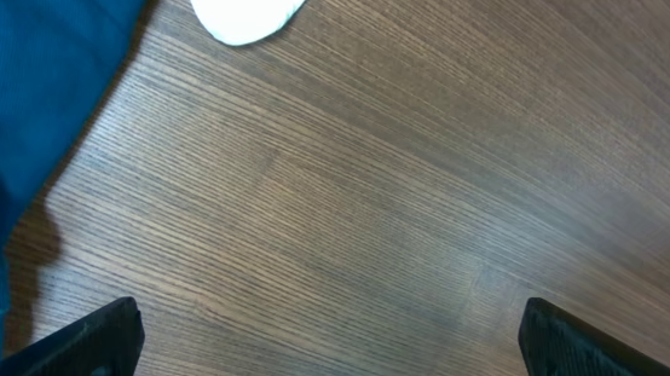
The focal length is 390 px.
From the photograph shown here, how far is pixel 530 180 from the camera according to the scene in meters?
0.281

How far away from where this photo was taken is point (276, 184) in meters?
0.224

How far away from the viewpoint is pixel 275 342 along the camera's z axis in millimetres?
232

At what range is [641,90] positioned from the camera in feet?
1.011

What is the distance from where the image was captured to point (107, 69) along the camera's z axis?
0.182m

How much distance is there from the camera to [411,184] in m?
0.251

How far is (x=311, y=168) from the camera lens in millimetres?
230

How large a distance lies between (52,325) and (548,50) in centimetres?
34.7

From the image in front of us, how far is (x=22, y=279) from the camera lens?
0.621ft

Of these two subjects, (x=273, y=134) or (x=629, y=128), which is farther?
(x=629, y=128)

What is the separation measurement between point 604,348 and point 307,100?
0.186m

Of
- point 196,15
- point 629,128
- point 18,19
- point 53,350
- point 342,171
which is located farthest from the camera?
point 629,128

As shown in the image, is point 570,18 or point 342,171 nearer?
point 342,171

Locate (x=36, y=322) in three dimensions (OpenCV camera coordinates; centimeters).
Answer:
(-14.7, 6.6, 19.3)

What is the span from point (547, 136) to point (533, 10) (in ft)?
0.291

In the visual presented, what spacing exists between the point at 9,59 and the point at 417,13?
8.28 inches

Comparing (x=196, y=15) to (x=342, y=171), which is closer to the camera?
(x=196, y=15)

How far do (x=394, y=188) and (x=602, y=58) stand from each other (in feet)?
0.650

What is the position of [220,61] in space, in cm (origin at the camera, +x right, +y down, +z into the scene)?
(-6.1, -6.8, 20.9)

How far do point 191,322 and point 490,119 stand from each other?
0.740 feet

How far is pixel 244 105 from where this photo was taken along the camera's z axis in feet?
0.704

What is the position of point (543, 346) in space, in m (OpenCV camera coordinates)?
(0.046, 0.035, 0.086)

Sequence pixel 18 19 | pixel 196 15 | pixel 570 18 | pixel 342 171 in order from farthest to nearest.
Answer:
pixel 570 18, pixel 342 171, pixel 196 15, pixel 18 19
